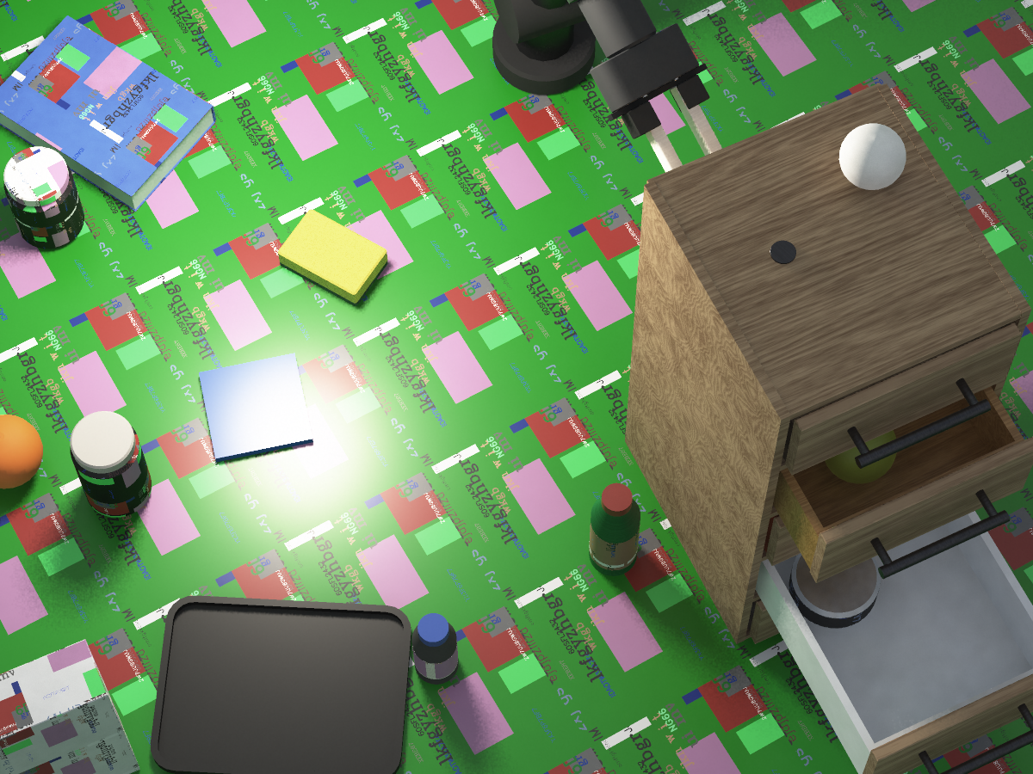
the spot at pixel (695, 14) depth (from camera) (cm) = 293
the tray near (281, 687) to the ball near (872, 156) depth separation (cm) = 39
the can near (835, 593) depth from viewpoint (cm) = 246
